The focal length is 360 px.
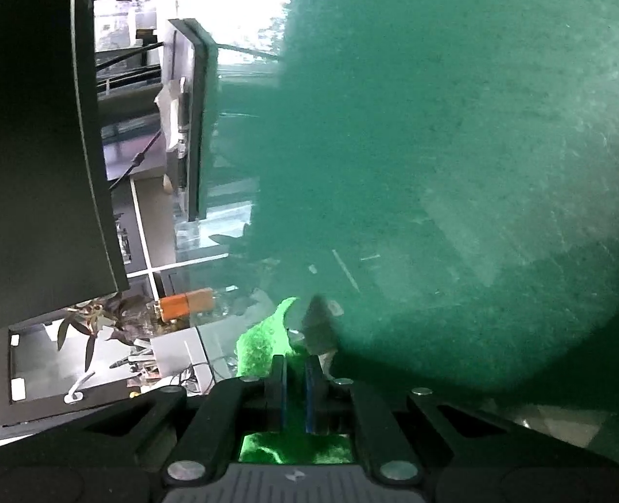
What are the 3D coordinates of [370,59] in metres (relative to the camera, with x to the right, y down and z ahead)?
(0.023, -0.071, 0.120)

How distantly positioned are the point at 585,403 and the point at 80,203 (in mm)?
465

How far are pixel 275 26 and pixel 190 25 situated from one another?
0.716ft

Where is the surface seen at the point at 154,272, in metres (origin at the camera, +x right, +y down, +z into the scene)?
(-0.672, 0.083, 1.481)

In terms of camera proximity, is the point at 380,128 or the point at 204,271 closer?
the point at 380,128

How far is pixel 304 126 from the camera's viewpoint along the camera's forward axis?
6.68 inches

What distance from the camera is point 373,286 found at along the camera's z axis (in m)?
0.15

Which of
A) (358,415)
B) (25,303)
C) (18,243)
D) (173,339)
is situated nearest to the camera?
(358,415)

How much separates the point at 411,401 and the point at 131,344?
2.659 feet

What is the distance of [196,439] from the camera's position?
0.06m

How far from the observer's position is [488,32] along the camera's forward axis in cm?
7.6

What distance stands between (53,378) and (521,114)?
1.46 metres

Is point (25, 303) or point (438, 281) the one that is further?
point (25, 303)

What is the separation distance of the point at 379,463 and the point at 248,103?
224 millimetres

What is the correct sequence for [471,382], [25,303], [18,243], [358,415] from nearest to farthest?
[358,415], [471,382], [18,243], [25,303]

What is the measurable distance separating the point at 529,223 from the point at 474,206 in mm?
19

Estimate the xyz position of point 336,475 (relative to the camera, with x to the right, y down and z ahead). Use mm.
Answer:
(5, 37, 52)

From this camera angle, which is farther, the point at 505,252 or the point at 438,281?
the point at 438,281

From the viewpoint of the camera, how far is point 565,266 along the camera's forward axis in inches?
2.87

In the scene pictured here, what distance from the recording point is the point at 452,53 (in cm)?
8.9

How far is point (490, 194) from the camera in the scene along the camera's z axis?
9.1 cm

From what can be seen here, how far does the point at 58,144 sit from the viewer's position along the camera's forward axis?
0.30 meters

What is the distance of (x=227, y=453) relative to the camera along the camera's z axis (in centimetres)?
6.0
